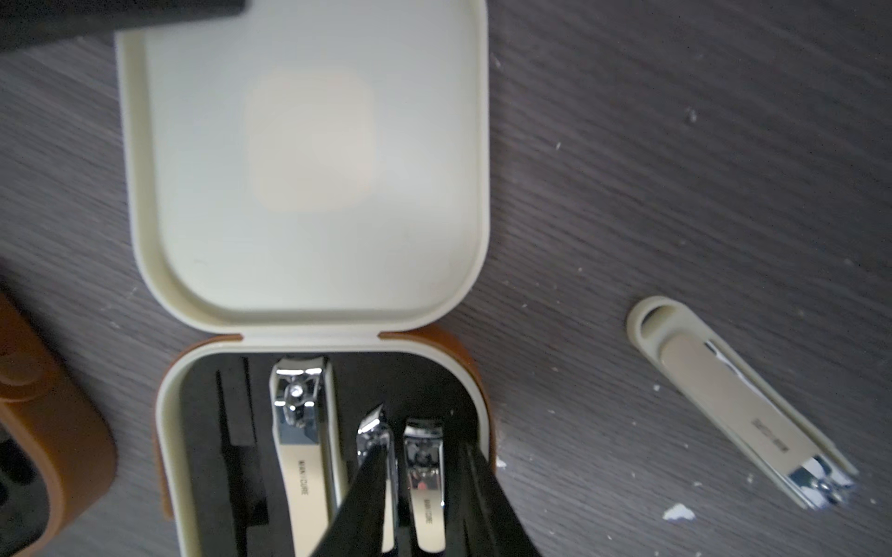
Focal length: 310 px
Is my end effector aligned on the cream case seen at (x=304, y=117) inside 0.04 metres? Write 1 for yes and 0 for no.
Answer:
0
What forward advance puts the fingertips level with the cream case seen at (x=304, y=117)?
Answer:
Roughly 4.3 centimetres
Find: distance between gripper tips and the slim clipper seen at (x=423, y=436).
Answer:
Roughly 0.9 centimetres
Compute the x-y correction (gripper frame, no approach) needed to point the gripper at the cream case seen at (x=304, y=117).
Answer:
Left 4.1 centimetres, up 8.7 centimetres
